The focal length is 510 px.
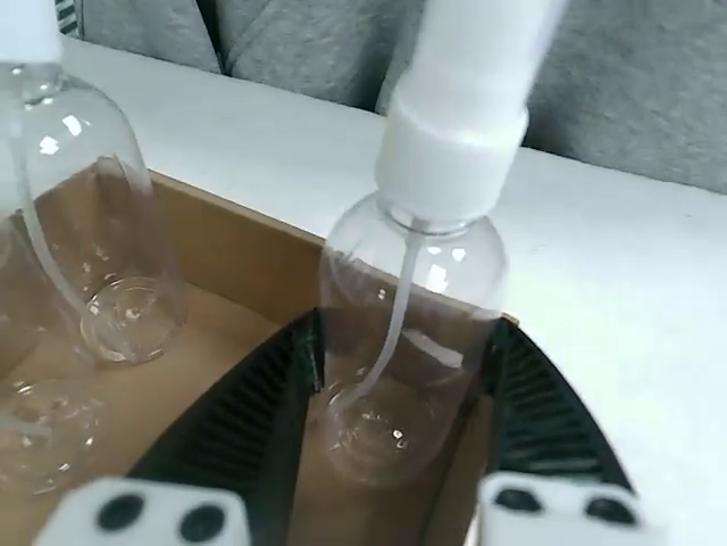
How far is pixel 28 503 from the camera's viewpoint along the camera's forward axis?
0.171 meters

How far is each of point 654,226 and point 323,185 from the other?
201mm

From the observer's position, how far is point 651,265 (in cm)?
28.8

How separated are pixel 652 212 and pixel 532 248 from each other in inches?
3.72

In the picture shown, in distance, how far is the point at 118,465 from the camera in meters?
0.183

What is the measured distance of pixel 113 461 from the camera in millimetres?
184

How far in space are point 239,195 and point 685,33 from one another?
0.256 m

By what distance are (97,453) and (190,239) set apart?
0.088 m

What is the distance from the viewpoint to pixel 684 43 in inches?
10.88

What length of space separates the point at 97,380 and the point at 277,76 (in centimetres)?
24.8

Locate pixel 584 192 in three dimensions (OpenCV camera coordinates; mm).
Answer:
(132, -51, 324)

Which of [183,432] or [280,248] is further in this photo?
[280,248]

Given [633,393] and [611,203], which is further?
[611,203]

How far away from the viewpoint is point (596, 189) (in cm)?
32.8

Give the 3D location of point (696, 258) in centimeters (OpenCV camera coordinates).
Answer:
(18.6, -0.8, 29.7)

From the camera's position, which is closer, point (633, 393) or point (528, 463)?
point (528, 463)

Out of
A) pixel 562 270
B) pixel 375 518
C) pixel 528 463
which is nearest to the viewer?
pixel 528 463

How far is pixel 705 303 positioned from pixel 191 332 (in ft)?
0.857

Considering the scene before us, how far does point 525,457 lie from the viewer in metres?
0.084

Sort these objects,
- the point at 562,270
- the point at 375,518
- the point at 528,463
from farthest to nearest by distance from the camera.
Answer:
the point at 562,270, the point at 375,518, the point at 528,463

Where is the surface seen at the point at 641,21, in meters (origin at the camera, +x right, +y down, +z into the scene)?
(0.142, -0.134, 0.273)

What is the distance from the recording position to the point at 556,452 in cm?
8.5

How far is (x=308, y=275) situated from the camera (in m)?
0.203
